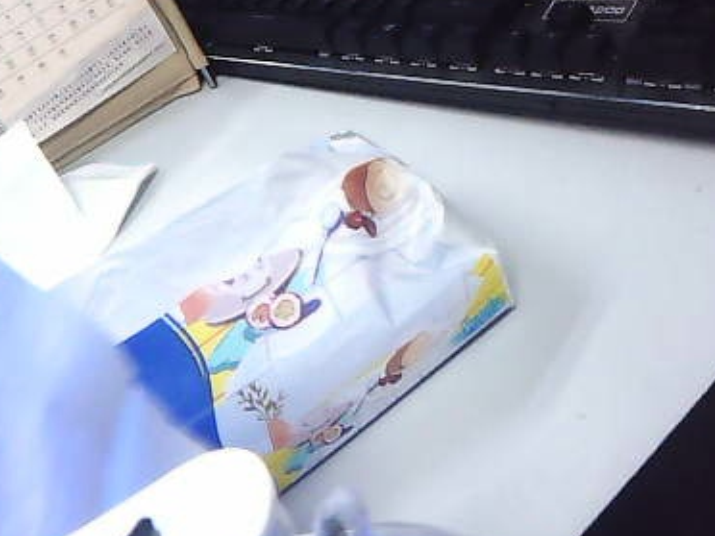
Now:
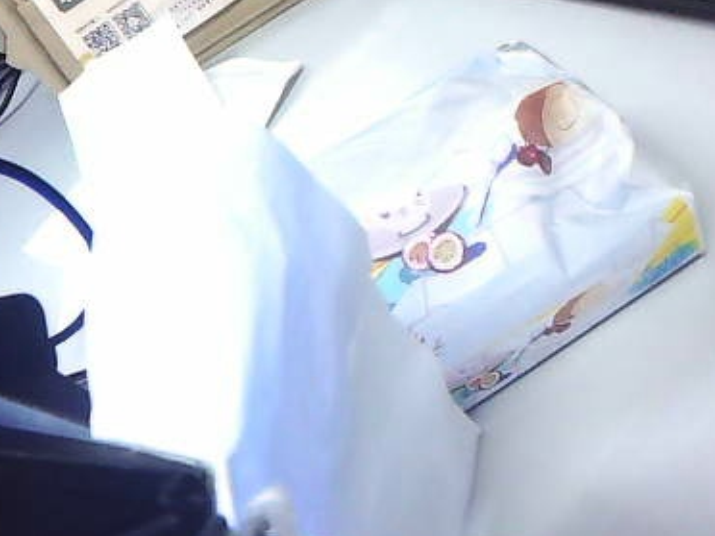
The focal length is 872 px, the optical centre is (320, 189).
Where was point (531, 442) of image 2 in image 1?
[372, 489]
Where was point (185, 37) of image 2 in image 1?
[41, 145]
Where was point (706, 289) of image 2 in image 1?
[517, 337]
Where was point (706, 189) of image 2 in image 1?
[510, 249]
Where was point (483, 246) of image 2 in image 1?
[318, 303]
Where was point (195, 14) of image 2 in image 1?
[50, 123]
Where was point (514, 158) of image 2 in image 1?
[342, 223]
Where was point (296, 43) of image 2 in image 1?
[151, 148]
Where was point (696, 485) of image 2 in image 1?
[516, 508]
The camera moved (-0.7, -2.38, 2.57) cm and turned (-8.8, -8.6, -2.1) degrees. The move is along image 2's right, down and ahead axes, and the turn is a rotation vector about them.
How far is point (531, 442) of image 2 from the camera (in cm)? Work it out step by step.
Same point in image 1: (372, 489)
Lens distortion: small
Without the rotation = (372, 489) rotated by (8.8, 8.6, 2.1) degrees = (492, 354)
Shift in y = 354 - 442 = -88 px
Pixels from centre = 354 - 189 = 165 px
Depth = (focal length * move down - pixels from centre * move ahead) / shift = (872 * (-2.38) - 165 * 2.57) / (-88) = (-2075.36 - 424.05) / (-88) = -2499.41 / (-88) = 28.4 cm
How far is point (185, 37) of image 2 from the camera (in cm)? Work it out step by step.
Same point in image 1: (41, 145)
Lens distortion: small
Without the rotation = (41, 145) rotated by (8.8, 8.6, 2.1) degrees = (180, 5)
Shift in y = 5 - 37 = -32 px
Pixels from centre = 5 - 189 = -184 px
Depth = (focal length * move down - pixels from centre * move ahead) / shift = (872 * (-2.38) - (-184) * 2.57) / (-32) = (-2075.36 - (-472.88)) / (-32) = -1602.48 / (-32) = 50.1 cm
